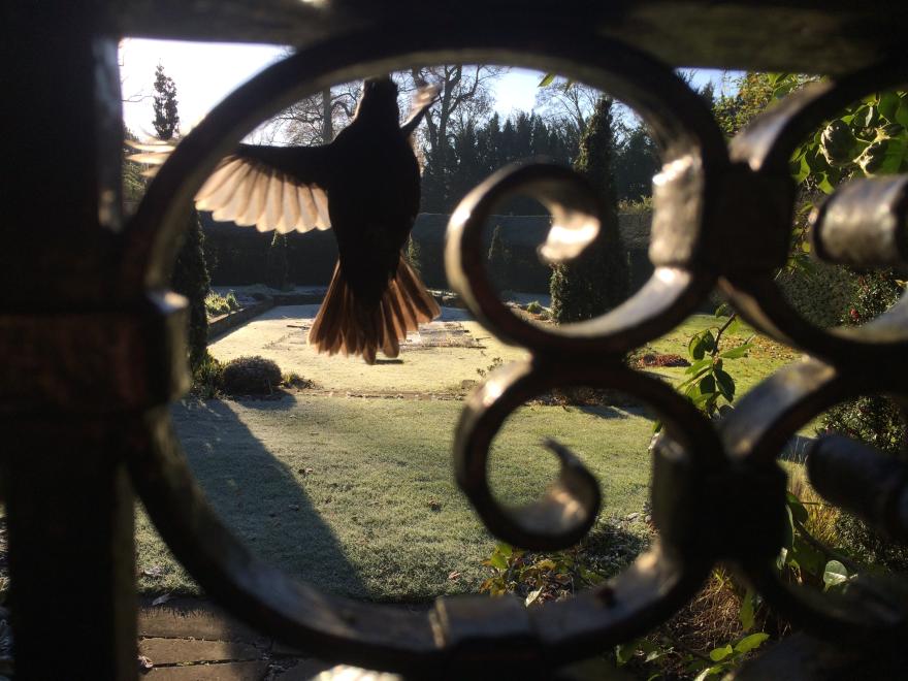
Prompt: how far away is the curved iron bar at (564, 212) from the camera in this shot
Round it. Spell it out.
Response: thirty-nine centimetres

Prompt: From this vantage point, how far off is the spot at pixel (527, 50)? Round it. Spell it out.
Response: thirty-six centimetres

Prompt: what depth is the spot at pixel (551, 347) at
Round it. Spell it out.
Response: thirty-six centimetres

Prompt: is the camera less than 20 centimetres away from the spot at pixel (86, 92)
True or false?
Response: false

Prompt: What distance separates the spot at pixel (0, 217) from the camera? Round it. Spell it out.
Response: thirty-four centimetres

